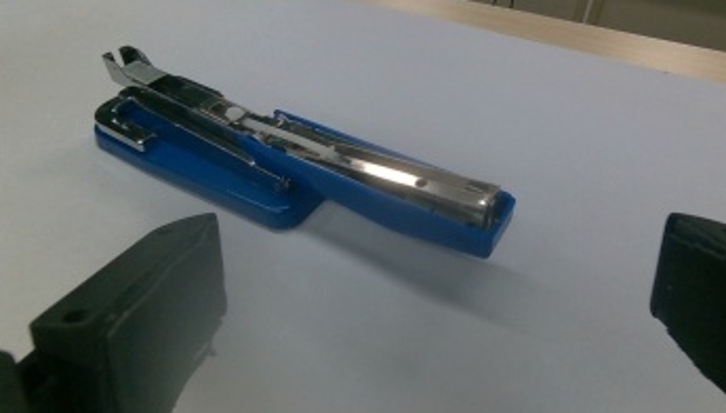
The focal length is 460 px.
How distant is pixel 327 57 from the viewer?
306mm

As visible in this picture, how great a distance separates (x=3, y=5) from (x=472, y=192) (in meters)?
0.433

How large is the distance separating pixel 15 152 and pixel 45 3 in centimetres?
21.6

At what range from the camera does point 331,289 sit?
0.577 feet

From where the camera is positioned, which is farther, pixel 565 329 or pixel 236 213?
pixel 236 213

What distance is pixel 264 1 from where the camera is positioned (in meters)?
0.379

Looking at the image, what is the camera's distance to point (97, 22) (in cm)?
36.0

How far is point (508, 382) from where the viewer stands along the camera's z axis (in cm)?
14.7

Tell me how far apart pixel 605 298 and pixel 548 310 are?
0.93 inches

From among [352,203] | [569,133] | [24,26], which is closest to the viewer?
[352,203]

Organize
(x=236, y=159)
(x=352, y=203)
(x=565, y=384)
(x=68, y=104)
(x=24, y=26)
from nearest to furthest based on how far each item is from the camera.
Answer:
(x=565, y=384), (x=352, y=203), (x=236, y=159), (x=68, y=104), (x=24, y=26)

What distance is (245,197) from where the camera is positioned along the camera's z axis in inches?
7.86

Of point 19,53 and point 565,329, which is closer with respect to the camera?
point 565,329

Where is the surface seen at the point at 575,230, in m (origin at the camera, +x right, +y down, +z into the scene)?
(0.091, 0.010, 0.190)

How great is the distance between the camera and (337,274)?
18.0cm

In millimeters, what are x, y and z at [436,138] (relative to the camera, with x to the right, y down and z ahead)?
(39, -36, 240)

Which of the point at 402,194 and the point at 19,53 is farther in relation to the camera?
the point at 19,53

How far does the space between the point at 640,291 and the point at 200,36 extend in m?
0.318

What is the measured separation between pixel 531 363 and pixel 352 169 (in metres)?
0.093

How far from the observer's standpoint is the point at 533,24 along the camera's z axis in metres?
0.384

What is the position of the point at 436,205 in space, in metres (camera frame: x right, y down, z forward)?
(0.025, 0.000, 0.154)

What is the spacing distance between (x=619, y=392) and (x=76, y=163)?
25.8 cm

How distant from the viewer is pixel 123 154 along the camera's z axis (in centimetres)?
23.2
